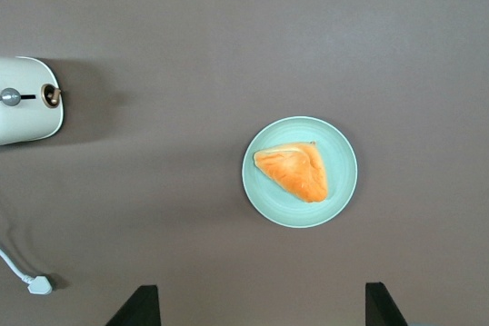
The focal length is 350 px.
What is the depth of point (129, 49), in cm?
58.7
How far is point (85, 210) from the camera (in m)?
0.643
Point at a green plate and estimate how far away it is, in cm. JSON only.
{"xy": [343, 192], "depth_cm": 62.1}
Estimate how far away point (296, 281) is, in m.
0.670
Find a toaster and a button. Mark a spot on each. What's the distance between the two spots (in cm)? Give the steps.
Toaster: pixel (24, 119), depth ≈ 51.0 cm
Button: pixel (8, 96), depth ≈ 46.1 cm
Offset in the image plane ≈ 2.9 cm
Depth offset = 51.0 − 46.1 = 4.9 cm
Straight-line distance = √(offset in the image plane² + depth offset²) = √(2.9² + 4.9²) = 5.7 cm
